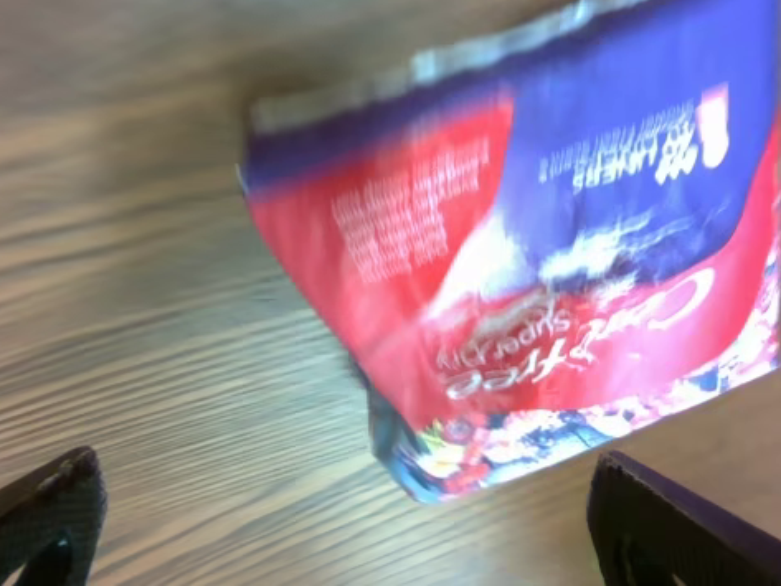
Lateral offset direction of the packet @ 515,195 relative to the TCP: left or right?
right
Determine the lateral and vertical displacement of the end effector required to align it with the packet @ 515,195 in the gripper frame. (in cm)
3.8 cm to the right, 4.0 cm up
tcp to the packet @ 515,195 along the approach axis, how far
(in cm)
4.5 cm
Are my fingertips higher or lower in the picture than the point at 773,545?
higher
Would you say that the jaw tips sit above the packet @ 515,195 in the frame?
no
